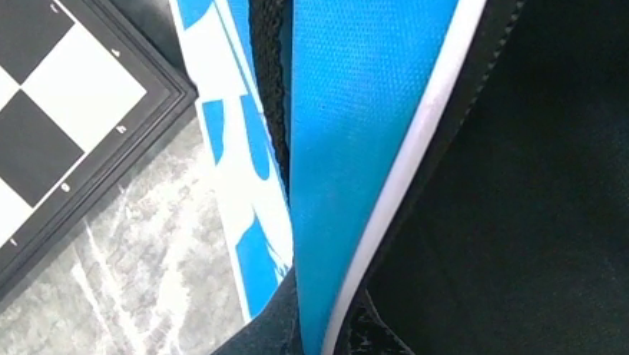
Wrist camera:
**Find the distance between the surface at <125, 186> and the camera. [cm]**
27.6 centimeters

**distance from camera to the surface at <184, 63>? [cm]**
25.6 centimeters

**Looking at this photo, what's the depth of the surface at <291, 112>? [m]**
0.095 meters

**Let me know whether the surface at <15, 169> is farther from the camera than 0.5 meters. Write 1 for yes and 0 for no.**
0

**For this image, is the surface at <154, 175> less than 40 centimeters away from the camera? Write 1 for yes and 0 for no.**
1

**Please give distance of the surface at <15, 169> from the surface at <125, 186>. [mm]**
43 millimeters

